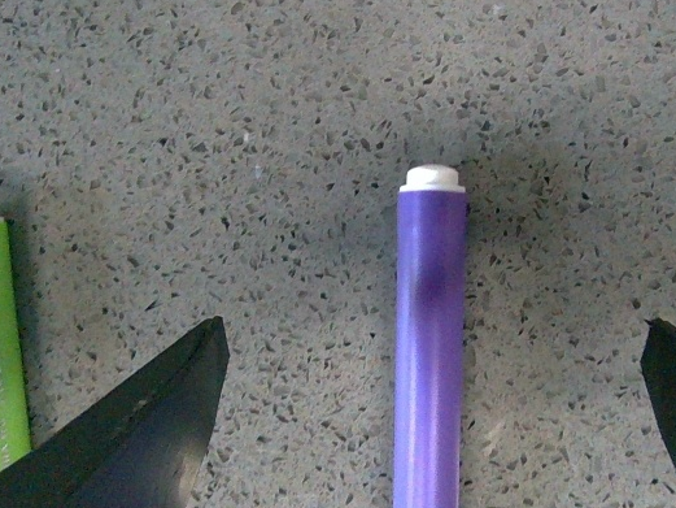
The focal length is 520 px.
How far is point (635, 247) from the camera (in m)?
0.122
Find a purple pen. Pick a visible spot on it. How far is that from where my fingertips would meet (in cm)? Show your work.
Where the fingertips would meet: pixel (426, 339), depth: about 10.2 cm
Purple pen: pixel (431, 198), depth: about 11.7 cm
Ahead = object depth - fingertip depth = 11.7 - 10.2 = 1.5 cm
Right of the fingertips: about 0.2 cm
Down from the fingertips: about -2.9 cm
Total distance = sqrt(ahead^2 + right^2 + down^2) = sqrt(1.5^2 + 0.2^2 + (-2.9)^2) = 3.3 cm
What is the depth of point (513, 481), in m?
0.124
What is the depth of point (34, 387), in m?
0.136
